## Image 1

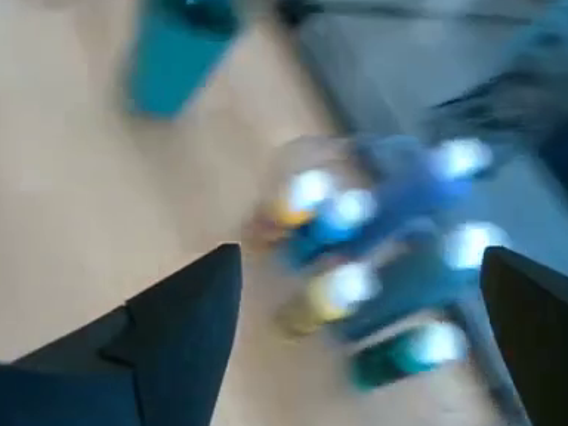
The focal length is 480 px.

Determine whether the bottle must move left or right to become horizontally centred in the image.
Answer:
left
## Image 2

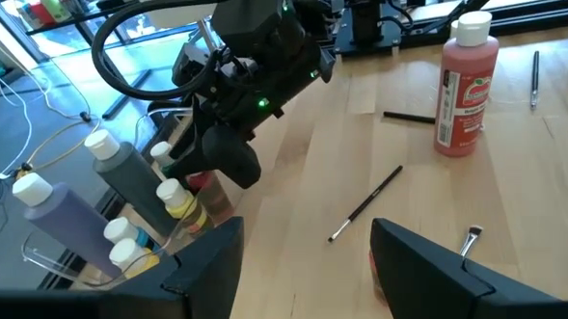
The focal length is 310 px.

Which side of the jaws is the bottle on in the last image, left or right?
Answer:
right
